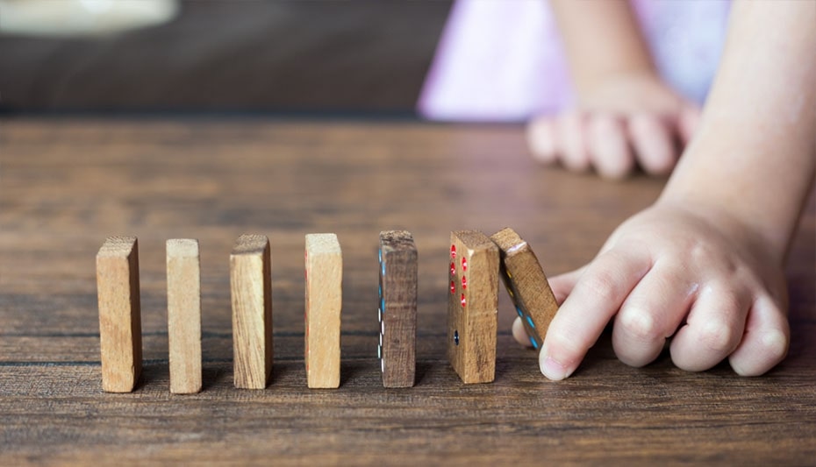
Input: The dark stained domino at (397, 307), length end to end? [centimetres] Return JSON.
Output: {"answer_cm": 4.6}
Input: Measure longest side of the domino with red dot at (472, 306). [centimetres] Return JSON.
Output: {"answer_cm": 4.5}
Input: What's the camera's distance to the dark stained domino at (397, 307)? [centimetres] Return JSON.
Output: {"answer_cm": 38.0}
